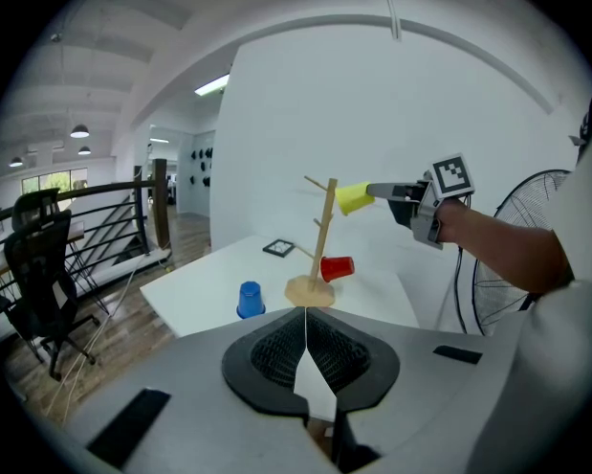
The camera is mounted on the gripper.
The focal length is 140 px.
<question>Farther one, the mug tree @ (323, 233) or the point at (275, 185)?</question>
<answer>point at (275, 185)</answer>
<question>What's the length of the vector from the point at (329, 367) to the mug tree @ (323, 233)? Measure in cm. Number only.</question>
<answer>31.5</answer>
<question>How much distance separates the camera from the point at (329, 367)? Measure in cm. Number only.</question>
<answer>7.0</answer>
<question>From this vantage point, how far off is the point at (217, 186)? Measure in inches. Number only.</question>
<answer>33.6</answer>
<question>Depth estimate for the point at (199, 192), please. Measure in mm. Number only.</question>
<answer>3580</answer>
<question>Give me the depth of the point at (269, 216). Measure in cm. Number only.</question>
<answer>77.4</answer>
